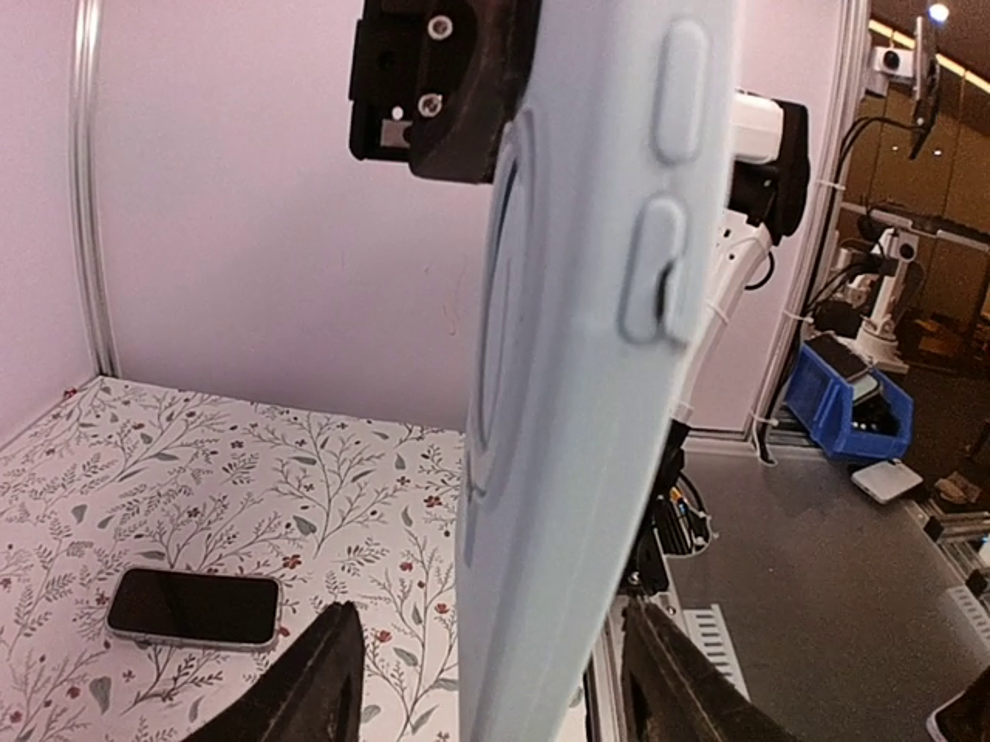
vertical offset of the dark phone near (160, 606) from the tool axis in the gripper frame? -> Down: 23.7 centimeters.
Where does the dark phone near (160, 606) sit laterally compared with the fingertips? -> Left: 27.0 centimeters.
